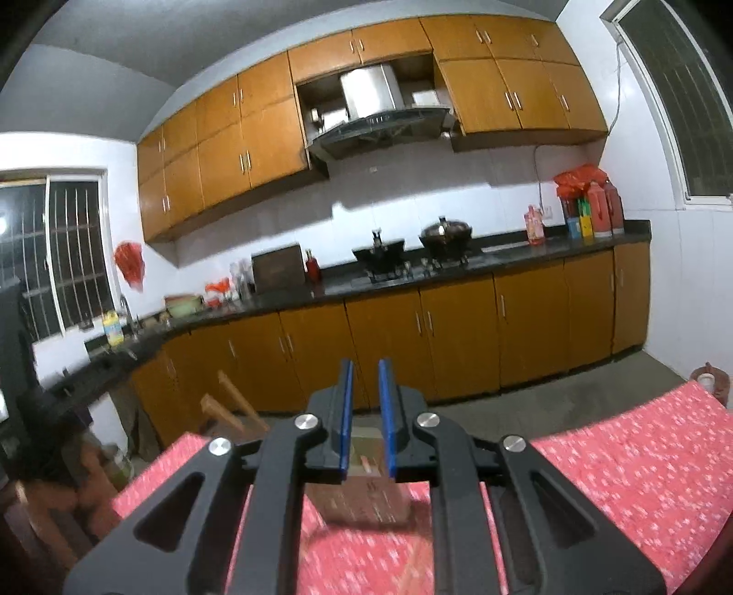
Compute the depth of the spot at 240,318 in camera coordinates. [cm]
153.6cm
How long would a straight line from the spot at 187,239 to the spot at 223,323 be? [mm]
1169mm
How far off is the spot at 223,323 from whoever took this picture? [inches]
61.8in
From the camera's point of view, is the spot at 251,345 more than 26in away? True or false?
true
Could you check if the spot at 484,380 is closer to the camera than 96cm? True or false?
false
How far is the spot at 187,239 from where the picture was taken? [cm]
214.4cm
